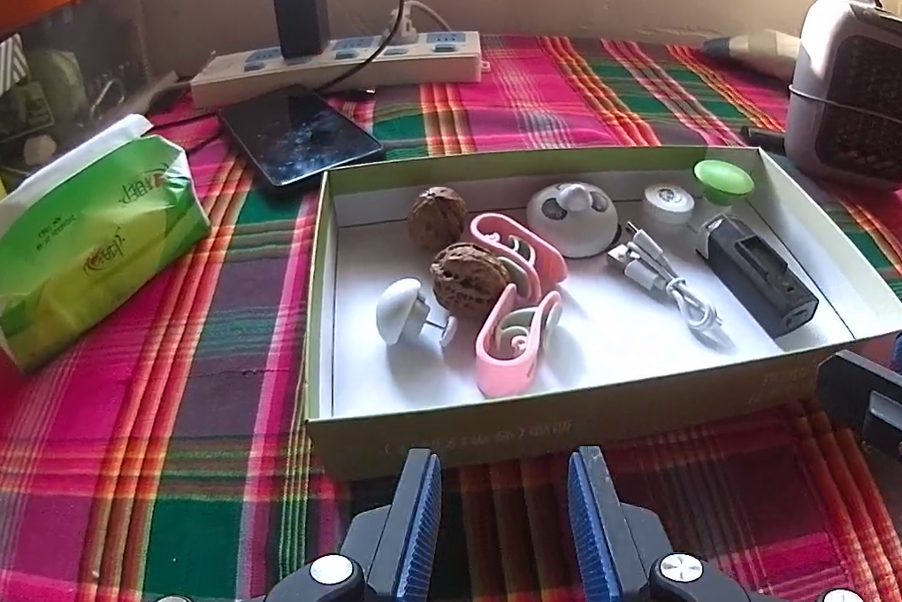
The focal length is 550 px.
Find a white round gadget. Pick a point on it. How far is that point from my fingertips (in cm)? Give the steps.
Where the fingertips would meet: at (501, 468), depth ≈ 13.1 cm
White round gadget: at (574, 217), depth ≈ 24.8 cm
Forward = object depth - fingertip depth = 24.8 - 13.1 = 11.7 cm
Right of the fingertips ≈ 3.3 cm
Down from the fingertips ≈ -8.5 cm
Total distance = √(forward² + right² + down²) = √(11.7² + 3.3² + (-8.5)²) = 14.8 cm
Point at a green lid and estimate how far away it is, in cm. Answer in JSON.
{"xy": [722, 181], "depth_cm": 25.5}
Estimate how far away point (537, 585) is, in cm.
15.1
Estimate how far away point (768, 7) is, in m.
0.527
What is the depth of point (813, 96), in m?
0.291
